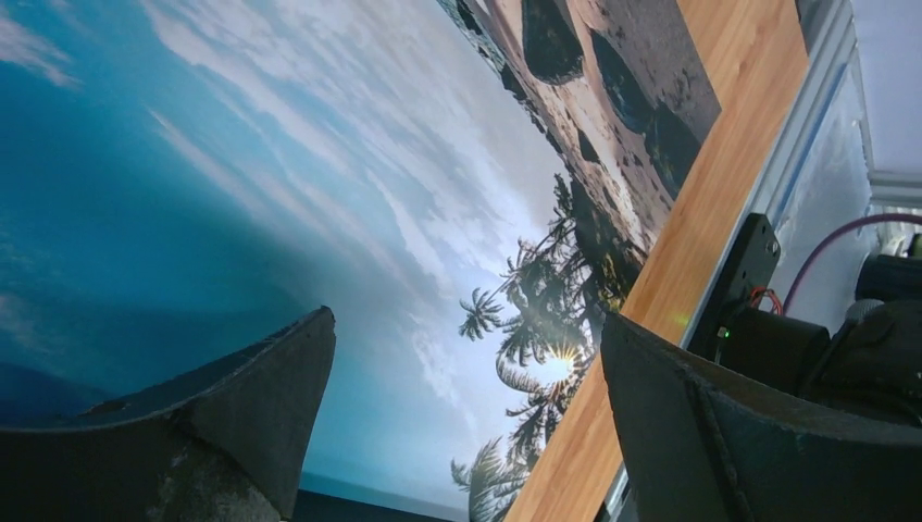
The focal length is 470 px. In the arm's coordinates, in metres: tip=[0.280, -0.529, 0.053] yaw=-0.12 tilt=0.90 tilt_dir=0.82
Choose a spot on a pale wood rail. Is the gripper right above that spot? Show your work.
Pale wood rail: pixel (744, 32)
Where the gripper would land: (411, 297)
Error right in the picture ≈ 0.243 m
Error up in the picture ≈ 0.136 m
Picture right, in the arm's axes = (cos(yaw), sin(yaw)) = (cos(-0.12), sin(-0.12)) = (0.993, -0.120)
Picture up, in the arm's axes = (-sin(yaw), cos(yaw)) = (0.120, 0.993)
Move = error right × picture right + error up × picture up = 0.243 × (0.993, -0.120) + 0.136 × (0.120, 0.993) = (0.258, 0.106) m
Goal = tip + move = (0.280, -0.529) + (0.258, 0.106) = (0.538, -0.423) m
Distance to move = √(0.258² + 0.106²) = 0.279 m
Lined up (within 0.02 m)? 0.279 ≥ 0.02, so no
